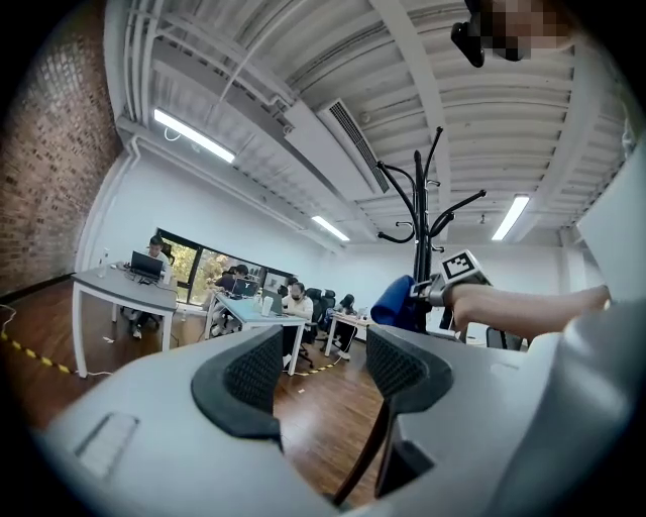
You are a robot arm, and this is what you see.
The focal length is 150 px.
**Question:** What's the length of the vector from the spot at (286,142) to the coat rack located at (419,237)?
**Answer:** Around 1.98 meters, point to point.

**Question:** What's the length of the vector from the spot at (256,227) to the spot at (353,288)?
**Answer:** Around 2.88 meters, point to point.

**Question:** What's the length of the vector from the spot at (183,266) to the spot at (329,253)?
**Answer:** Around 3.89 meters, point to point.

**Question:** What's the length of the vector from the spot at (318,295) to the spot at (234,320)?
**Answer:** Around 1.38 meters, point to point.

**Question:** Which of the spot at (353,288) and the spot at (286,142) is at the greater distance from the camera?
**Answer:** The spot at (353,288) is farther.

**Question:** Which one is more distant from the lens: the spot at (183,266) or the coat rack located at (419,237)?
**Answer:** The spot at (183,266) is farther.

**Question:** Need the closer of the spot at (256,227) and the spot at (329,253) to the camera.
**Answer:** The spot at (256,227) is closer.

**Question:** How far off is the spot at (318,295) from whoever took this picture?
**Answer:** 2.36 meters or so.

